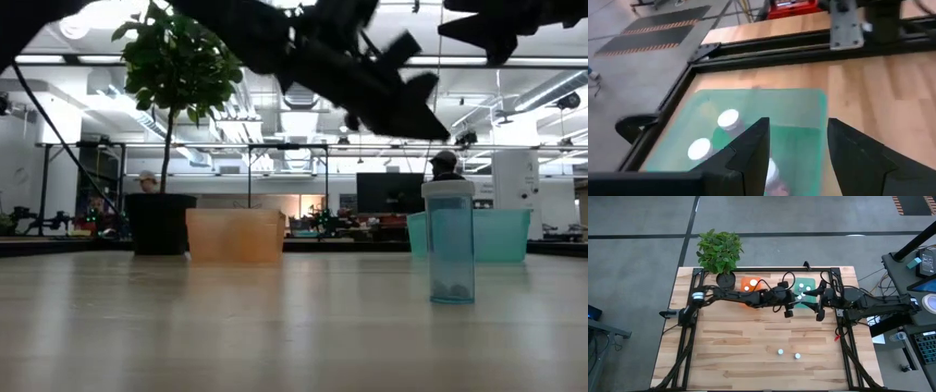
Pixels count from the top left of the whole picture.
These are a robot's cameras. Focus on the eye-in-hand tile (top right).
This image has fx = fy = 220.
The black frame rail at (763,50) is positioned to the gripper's left.
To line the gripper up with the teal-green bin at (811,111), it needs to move three centimetres right.
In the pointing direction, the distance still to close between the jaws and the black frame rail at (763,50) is thirty-four centimetres.
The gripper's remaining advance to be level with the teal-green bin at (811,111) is fifteen centimetres.
